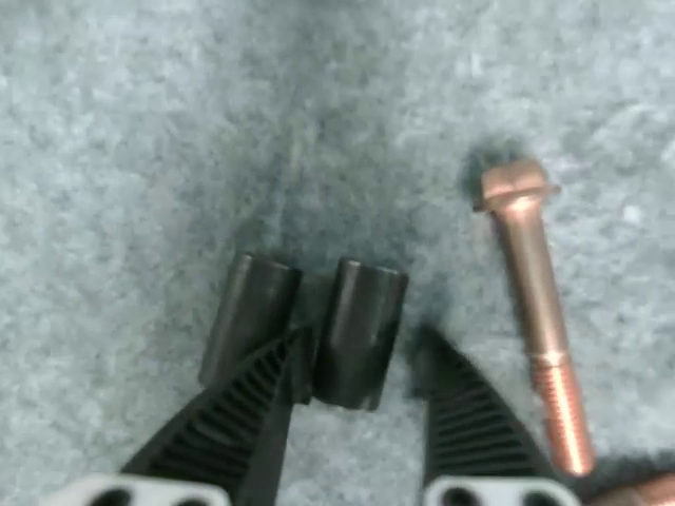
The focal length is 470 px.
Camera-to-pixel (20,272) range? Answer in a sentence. Pixel (20,272) is at a depth of 134 millimetres.
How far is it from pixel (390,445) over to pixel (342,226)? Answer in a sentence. distance from pixel (390,445) to pixel (342,226) is roughly 58 millimetres
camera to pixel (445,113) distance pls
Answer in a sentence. From where the picture was taken, pixel (445,113) is about 124 millimetres away.
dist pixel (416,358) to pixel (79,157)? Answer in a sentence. The real-world distance between pixel (416,358) and pixel (79,157) is approximately 108 millimetres.
